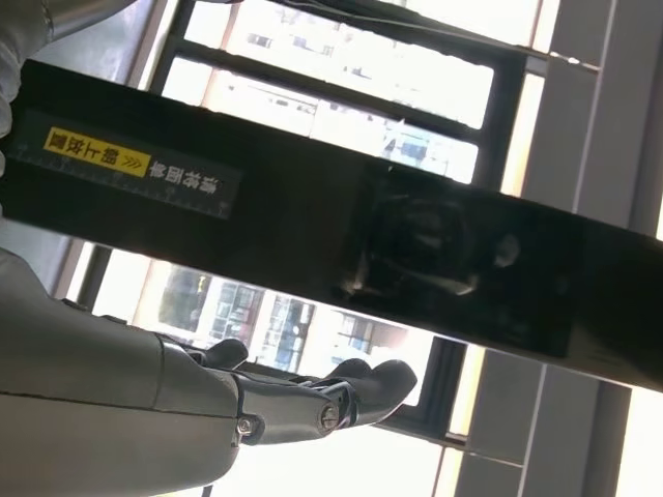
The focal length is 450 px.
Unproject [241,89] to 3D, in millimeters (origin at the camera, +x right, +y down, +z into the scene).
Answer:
(-581, -1028, 2849)

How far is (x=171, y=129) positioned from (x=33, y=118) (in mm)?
120

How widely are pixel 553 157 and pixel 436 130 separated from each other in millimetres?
761

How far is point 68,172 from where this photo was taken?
375 mm

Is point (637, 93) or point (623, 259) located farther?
point (637, 93)

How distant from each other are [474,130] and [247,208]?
2964mm

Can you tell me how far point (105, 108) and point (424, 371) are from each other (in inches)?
104.86

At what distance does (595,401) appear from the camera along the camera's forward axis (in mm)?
2737

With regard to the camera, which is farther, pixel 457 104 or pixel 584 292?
pixel 457 104

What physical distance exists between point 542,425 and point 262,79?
2707 millimetres

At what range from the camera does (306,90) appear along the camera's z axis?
2909 millimetres

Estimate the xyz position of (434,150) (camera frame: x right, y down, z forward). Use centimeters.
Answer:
(67.8, -65.0, 302.3)

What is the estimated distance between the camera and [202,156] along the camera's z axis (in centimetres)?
39.9

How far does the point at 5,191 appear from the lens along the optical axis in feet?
1.20

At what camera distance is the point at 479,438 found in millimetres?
2619

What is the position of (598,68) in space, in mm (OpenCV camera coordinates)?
(1798, -1218, 3150)

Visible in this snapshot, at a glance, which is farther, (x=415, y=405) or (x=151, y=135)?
(x=415, y=405)

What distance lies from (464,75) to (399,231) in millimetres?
3055

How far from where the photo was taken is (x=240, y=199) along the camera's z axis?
401mm

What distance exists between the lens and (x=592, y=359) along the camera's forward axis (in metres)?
0.44

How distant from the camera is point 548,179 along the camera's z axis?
295.0cm
